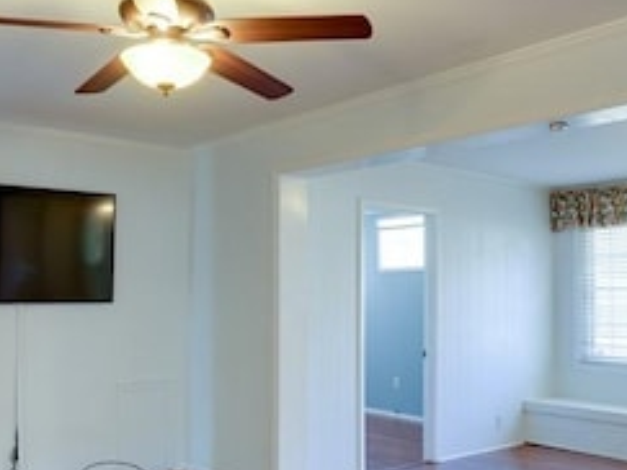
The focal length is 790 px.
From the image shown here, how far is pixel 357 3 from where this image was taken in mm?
2997

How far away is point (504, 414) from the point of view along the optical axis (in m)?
6.90

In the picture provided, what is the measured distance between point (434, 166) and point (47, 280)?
3.17 m

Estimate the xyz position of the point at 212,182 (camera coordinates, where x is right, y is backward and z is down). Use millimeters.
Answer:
(-730, -5716, -373)

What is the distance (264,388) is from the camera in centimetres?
512

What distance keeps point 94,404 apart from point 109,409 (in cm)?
12

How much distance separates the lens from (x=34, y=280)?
4.97m

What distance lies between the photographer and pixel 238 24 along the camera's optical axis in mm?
2423

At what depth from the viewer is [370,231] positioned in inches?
354

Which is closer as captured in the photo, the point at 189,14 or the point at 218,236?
the point at 189,14

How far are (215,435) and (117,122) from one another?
7.45 feet

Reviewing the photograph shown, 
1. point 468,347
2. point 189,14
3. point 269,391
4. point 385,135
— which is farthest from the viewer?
point 468,347

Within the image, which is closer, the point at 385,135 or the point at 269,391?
the point at 385,135

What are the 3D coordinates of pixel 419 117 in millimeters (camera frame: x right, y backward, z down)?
(531, -4034, -586)

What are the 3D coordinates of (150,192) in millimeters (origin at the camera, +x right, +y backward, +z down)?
(-1171, -5677, -298)

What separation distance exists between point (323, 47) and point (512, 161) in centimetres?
302

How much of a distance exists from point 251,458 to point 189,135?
7.27 ft

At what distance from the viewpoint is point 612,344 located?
7130mm

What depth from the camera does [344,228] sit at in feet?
19.0

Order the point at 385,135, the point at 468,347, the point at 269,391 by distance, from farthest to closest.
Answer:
the point at 468,347
the point at 269,391
the point at 385,135

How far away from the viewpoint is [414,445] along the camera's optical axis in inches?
276

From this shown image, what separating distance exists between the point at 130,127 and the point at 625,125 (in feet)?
10.1

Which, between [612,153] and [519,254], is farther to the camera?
[519,254]
